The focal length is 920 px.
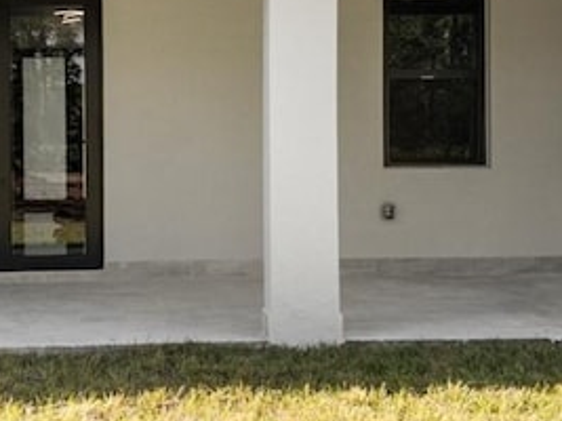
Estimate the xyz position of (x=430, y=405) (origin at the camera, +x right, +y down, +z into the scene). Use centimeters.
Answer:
(81, 106, 531)

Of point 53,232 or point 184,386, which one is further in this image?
point 53,232

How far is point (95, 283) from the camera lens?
8.71 meters

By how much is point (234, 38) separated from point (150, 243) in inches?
87.7

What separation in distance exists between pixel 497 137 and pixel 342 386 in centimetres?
493

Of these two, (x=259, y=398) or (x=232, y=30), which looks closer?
(x=259, y=398)

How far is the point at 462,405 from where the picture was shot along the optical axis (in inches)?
210

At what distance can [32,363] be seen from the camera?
5.94 metres

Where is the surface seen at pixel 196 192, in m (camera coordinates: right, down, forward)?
(-0.86, -0.18, 9.25)

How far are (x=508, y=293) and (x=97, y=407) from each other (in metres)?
4.74

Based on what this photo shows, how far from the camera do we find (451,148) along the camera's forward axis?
9.92m

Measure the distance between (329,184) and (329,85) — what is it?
686 mm

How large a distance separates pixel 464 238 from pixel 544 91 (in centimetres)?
174

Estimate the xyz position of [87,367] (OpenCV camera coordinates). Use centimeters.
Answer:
(-124, 100, 585)

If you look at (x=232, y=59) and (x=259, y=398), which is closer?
(x=259, y=398)

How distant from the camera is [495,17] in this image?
9691mm

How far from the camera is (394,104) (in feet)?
31.9

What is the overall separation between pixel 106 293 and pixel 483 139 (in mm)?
4306

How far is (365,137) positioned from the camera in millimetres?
9603

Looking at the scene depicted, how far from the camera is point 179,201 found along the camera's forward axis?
9225mm

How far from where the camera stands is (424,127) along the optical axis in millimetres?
9823
